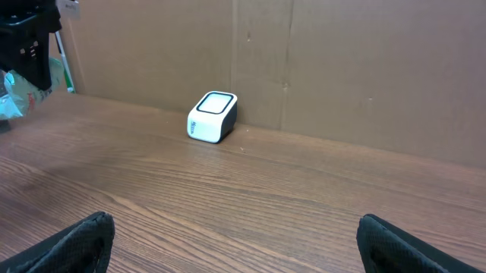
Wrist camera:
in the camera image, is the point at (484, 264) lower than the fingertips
Yes.
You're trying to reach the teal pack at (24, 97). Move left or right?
The answer is left.
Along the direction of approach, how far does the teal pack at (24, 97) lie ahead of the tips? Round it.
Around 23cm forward.
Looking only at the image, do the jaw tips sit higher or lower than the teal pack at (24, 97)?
In the image, the jaw tips appear lower than the teal pack at (24, 97).
